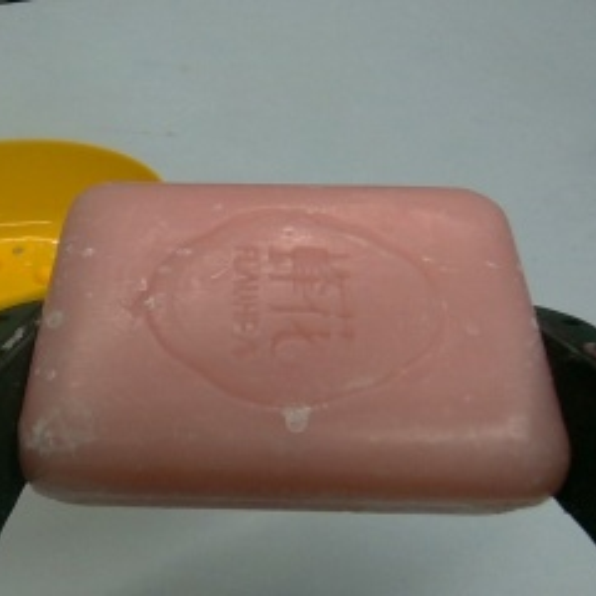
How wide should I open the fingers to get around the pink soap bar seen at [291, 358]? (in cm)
About 4.9 cm
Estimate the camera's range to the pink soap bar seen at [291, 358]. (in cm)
About 7.5 cm
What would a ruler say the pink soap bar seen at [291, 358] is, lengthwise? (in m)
About 0.072 m
